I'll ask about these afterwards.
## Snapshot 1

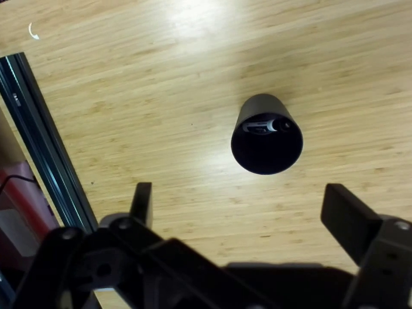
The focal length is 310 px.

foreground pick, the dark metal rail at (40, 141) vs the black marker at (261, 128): the black marker
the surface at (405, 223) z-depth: 0.12 m
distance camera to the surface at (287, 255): 0.64 m
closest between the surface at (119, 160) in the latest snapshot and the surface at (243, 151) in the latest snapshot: the surface at (243, 151) in the latest snapshot
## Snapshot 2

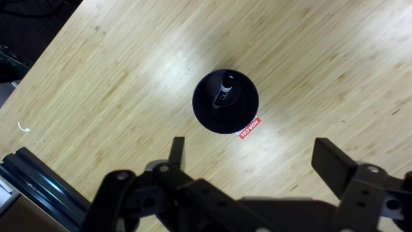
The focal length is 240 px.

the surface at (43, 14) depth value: 1.13 m
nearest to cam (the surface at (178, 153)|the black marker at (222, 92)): the surface at (178, 153)
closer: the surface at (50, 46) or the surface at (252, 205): the surface at (252, 205)
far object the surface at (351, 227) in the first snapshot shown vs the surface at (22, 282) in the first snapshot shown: the surface at (351, 227) in the first snapshot shown
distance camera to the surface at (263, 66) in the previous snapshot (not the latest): 0.49 m
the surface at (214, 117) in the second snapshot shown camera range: 0.37 m
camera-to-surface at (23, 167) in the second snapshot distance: 0.46 m
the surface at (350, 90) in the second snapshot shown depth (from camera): 0.42 m
